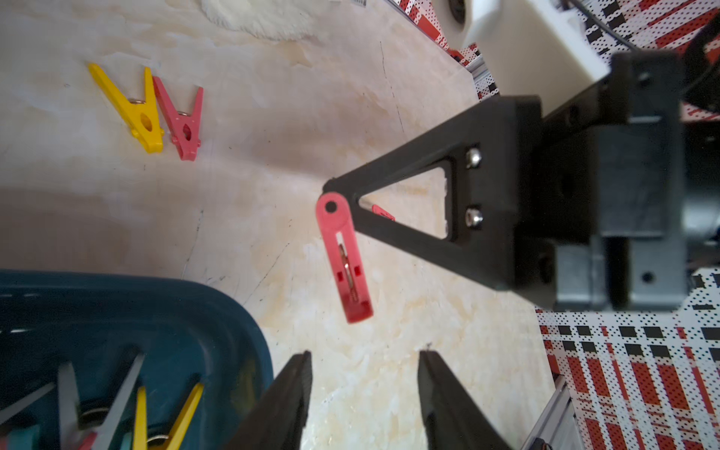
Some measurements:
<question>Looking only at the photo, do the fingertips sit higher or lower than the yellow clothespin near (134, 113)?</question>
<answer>lower</answer>
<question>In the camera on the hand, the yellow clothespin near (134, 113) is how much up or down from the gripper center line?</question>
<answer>74 mm up</answer>
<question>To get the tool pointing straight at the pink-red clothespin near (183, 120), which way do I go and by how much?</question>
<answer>124 mm left, 68 mm up</answer>
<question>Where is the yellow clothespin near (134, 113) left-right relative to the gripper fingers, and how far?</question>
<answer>142 mm left</answer>
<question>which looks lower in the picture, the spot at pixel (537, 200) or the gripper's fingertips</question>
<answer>the gripper's fingertips</answer>
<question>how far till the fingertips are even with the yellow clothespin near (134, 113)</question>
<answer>106 mm</answer>
